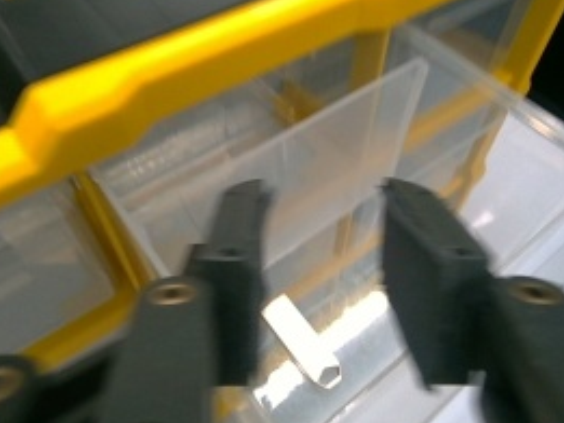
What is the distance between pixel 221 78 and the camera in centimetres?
13.3

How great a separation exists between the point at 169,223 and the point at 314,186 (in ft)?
0.200

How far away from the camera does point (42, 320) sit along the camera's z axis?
167mm

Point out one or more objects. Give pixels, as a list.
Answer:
- drawer (562, 165)

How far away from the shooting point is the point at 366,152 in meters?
0.179

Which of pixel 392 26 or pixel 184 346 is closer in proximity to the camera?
pixel 184 346

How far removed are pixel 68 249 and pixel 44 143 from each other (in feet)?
0.172

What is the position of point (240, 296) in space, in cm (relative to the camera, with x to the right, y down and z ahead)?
(-0.7, 1.4, 8.0)

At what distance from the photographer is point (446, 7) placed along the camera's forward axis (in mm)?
173

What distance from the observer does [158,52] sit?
0.400 ft

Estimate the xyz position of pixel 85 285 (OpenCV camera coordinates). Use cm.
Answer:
(-7.1, 2.7, 17.0)

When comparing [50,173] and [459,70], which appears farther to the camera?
[459,70]

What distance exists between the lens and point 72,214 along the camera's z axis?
0.464 feet

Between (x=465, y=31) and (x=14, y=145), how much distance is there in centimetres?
20.2

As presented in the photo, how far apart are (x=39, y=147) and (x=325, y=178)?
0.097 meters

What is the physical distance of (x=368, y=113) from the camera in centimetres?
16.0

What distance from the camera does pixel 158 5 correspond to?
13.6cm

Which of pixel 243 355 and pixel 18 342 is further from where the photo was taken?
pixel 18 342
